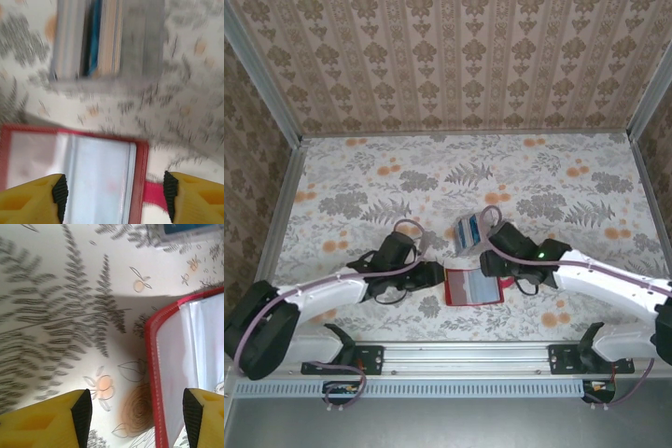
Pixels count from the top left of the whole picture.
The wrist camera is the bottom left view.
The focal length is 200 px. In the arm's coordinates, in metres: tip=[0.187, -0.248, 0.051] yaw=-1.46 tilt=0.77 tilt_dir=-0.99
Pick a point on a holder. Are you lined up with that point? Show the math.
Holder: at (194, 354)
Where the gripper would land if lowered vertically: (95, 374)
Error right in the image ≈ 0.088 m
Error up in the image ≈ -0.003 m
Image right, in the arm's axes = (cos(yaw), sin(yaw)) = (cos(-1.46), sin(-1.46)) = (0.111, -0.994)
Image up, in the arm's axes = (-sin(yaw), cos(yaw)) = (0.994, 0.111)
Move = error right × image right + error up × image up = 0.088 × (0.111, -0.994) + (-0.003) × (0.994, 0.111) = (0.007, -0.088) m
Goal = tip + move = (0.187, -0.248) + (0.007, -0.088) = (0.194, -0.336) m
Distance to move = √(0.007² + (-0.088)²) = 0.088 m
Lined up (within 0.02 m)? 0.088 ≥ 0.02, so no
